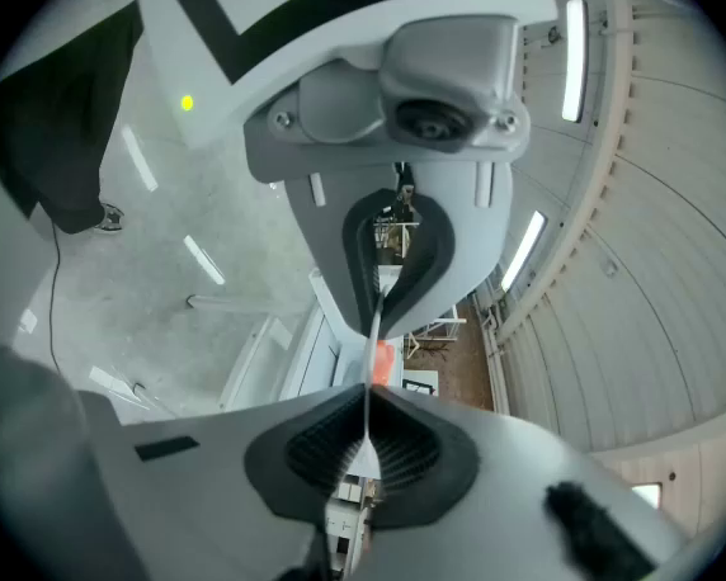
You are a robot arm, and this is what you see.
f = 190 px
**Question:** Could you estimate how far the spot at pixel x=496, y=201 is from the camera? No need to be exact.
**Answer:** ~7 centimeters.

**Question:** distance from camera to the spot at pixel x=479, y=316? No need to be exact.
**Answer:** ~331 centimeters.

**Question:** How much farther than the spot at pixel x=339, y=371 is the spot at pixel x=460, y=396 from the camera? No need to be exact.
**Answer:** ~204 centimeters.

**Question:** How far is the spot at pixel x=494, y=407 from where the picture was taken? No need to be exact.
**Answer:** ~235 centimeters.

**Question:** How distant is the spot at pixel x=339, y=371 from the spot at pixel x=460, y=396? No need to be exact.
**Answer:** ~301 centimeters.

**Question:** quick q: the spot at pixel x=452, y=377 farther from cam than the spot at pixel x=519, y=381? Write 1 for yes and 0 for no.
**Answer:** 1

**Question:** What's the distance between the spot at pixel x=519, y=381 and the spot at pixel x=496, y=201? No need to be exact.
**Answer:** ~344 centimeters.

